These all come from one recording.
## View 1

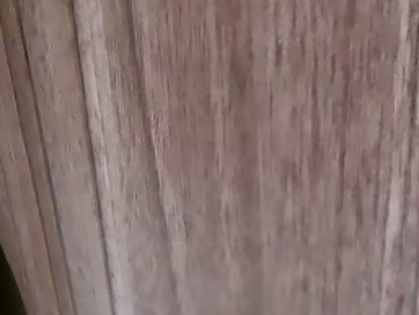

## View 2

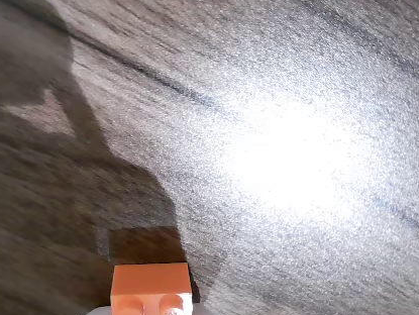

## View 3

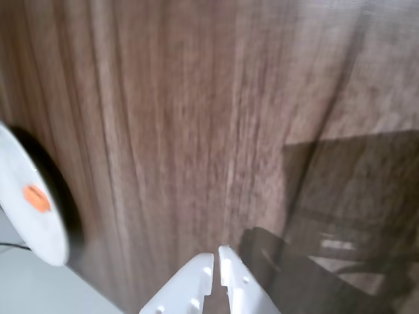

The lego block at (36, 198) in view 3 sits 29.1 centimetres from the camera.
